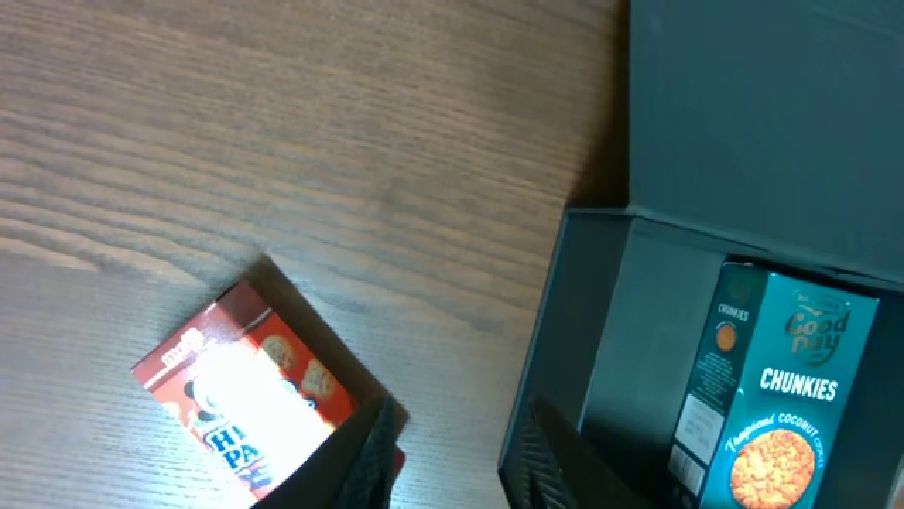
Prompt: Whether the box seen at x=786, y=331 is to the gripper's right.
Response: yes

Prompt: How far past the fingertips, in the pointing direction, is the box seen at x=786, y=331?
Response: 15 centimetres

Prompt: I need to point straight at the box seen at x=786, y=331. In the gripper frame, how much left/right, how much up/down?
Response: right by 20 centimetres, down by 9 centimetres

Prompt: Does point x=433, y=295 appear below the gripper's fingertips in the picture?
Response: no

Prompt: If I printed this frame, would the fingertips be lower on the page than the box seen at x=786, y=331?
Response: yes

